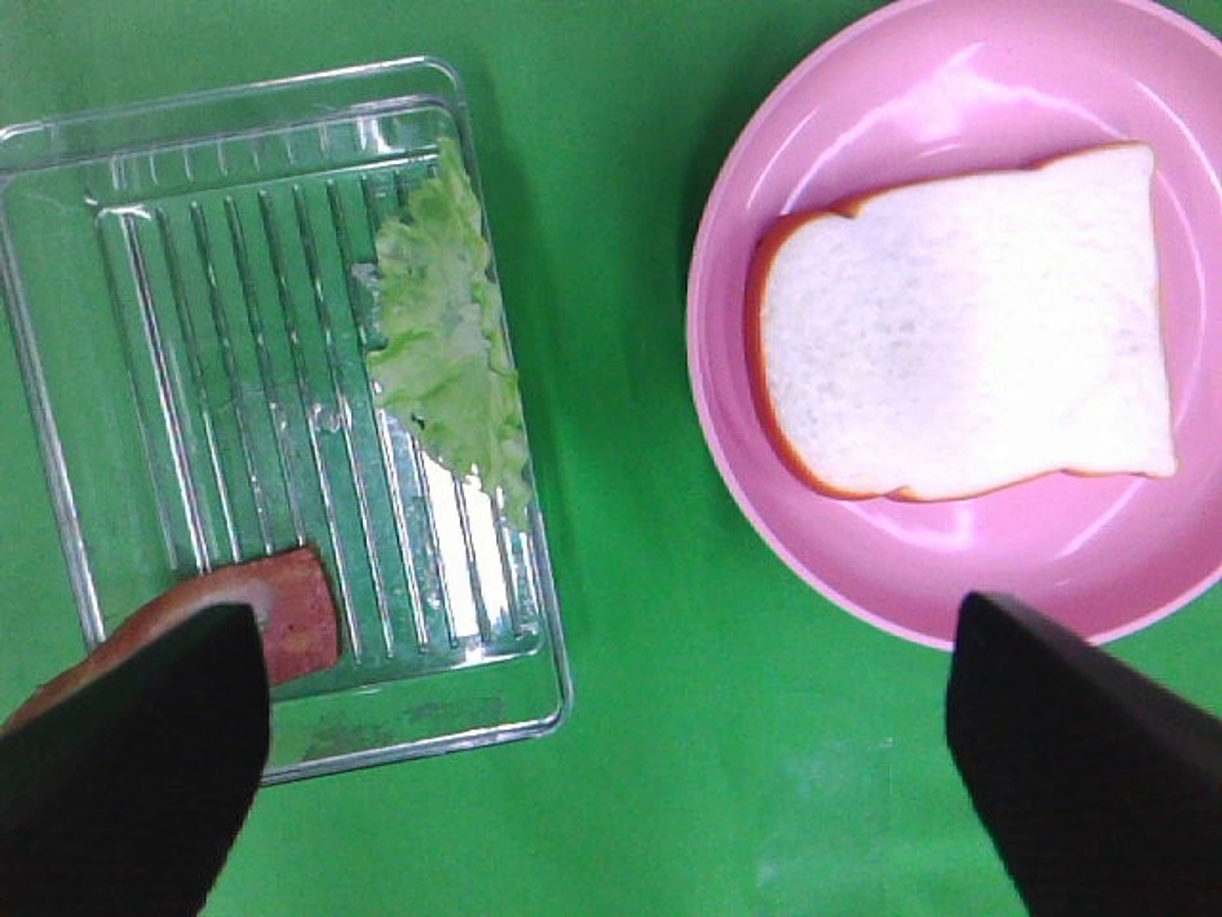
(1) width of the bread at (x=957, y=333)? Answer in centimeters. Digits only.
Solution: 13.0
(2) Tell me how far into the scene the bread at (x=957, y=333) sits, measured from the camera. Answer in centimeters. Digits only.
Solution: 29.6
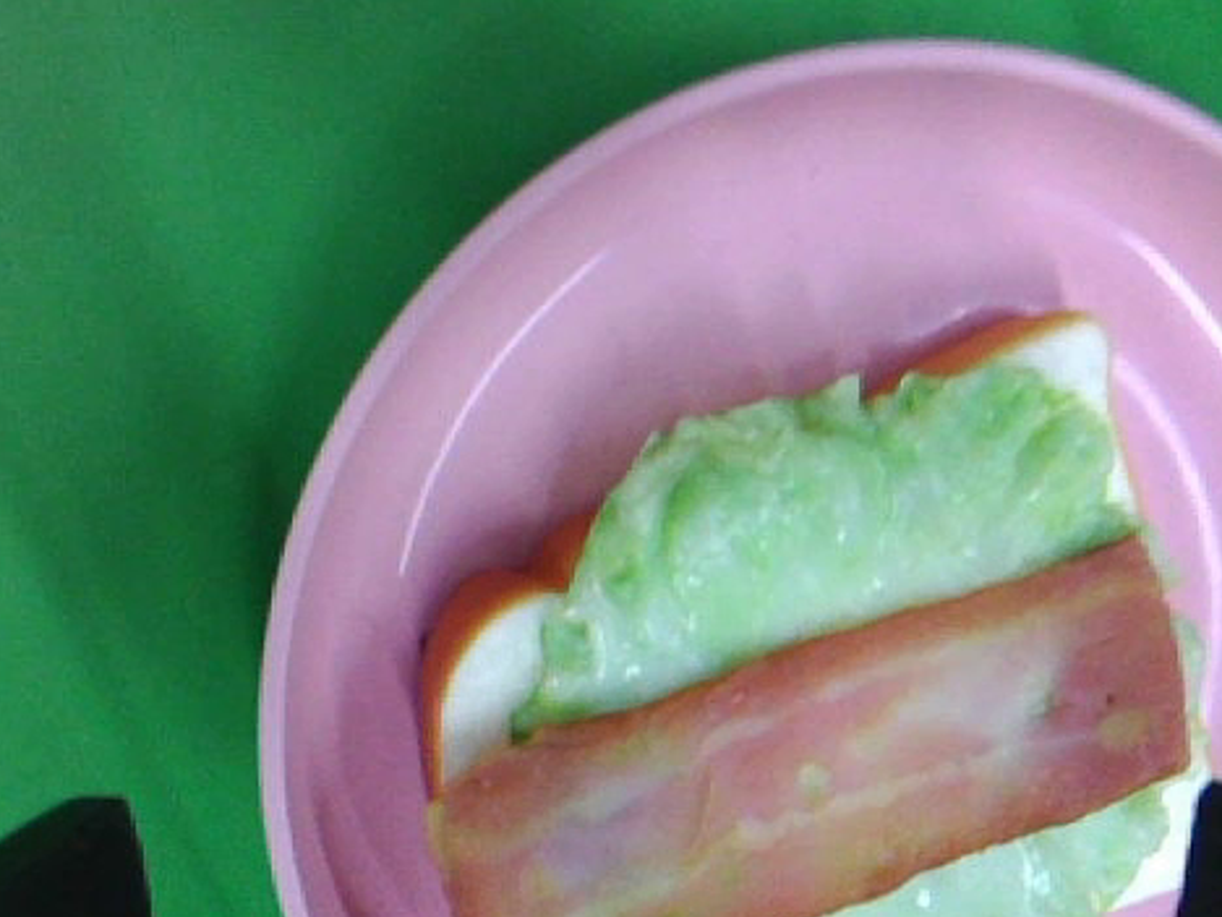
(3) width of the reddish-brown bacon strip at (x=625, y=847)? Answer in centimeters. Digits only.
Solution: 4.3
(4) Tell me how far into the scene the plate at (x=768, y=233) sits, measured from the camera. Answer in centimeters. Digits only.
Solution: 21.5
